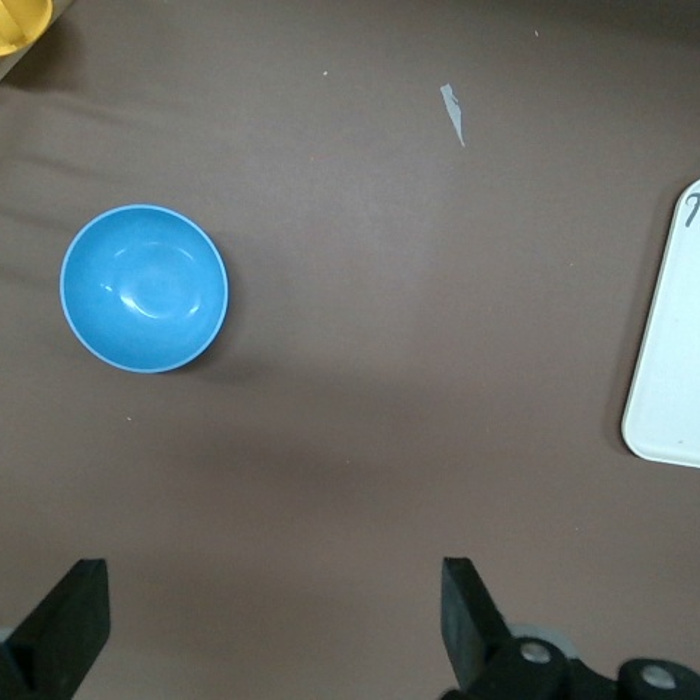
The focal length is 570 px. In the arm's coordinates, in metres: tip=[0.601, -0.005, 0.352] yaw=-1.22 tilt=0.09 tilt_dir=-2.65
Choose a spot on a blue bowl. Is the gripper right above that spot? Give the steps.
Blue bowl: at (143, 276)
Going straight down, the gripper lands at: (296, 355)
Gap right in the picture: about -0.132 m
Gap up in the picture: about 0.075 m
Picture right, in the arm's axes = (cos(yaw), sin(yaw)) = (cos(-1.22), sin(-1.22)) = (0.344, -0.939)
Picture up, in the arm's axes = (-sin(yaw), cos(yaw)) = (0.939, 0.344)
Move = gap right * picture right + gap up * picture up = -0.132 * (0.344, -0.939) + 0.075 * (0.939, 0.344) = (0.025, 0.150) m
New position = tip + move = (0.601, -0.005) + (0.025, 0.150) = (0.626, 0.145) m
Length of the move = sqrt(0.025^2 + 0.150^2) = 0.152 m
Lined up (within 0.02 m)? 0.152 >= 0.02, so no
